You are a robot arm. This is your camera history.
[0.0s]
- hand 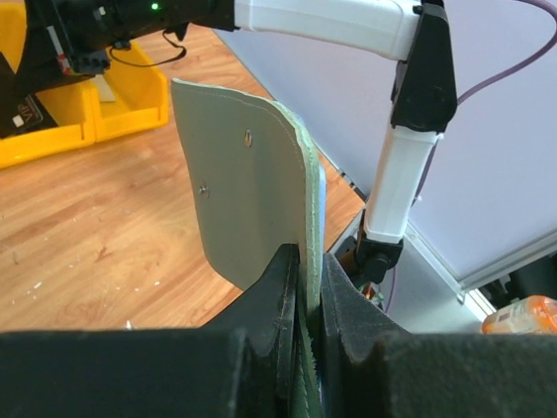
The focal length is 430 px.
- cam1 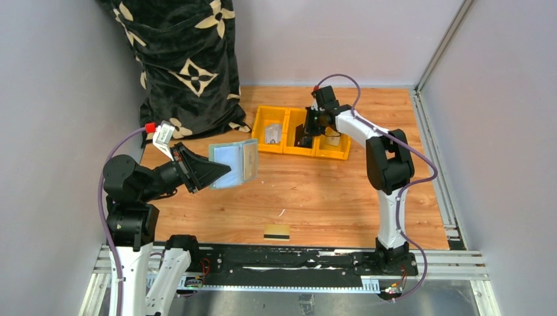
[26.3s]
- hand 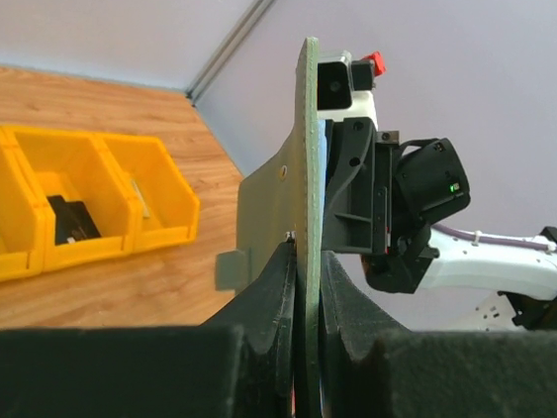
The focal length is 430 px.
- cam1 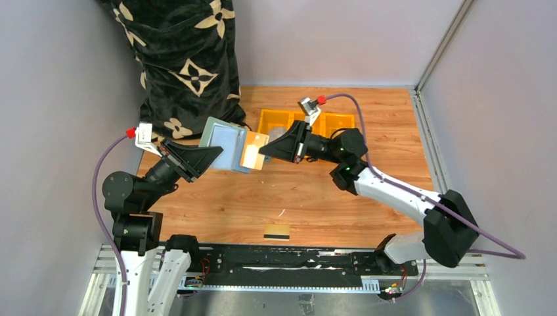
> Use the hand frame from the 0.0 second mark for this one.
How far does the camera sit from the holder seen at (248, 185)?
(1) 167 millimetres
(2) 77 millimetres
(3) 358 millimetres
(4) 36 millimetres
1
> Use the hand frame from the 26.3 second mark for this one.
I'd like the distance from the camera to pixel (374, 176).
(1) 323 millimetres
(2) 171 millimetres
1
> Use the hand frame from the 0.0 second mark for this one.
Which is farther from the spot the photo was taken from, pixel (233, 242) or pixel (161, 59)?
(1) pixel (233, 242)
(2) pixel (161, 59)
2
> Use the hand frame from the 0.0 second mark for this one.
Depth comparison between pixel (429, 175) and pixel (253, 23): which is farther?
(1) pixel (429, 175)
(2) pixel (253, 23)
1
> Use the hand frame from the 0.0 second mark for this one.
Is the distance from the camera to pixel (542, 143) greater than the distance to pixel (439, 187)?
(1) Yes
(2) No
2
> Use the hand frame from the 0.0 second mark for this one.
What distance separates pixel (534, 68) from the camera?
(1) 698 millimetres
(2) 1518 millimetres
1
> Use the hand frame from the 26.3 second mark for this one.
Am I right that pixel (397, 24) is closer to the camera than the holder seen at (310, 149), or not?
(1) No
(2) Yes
1
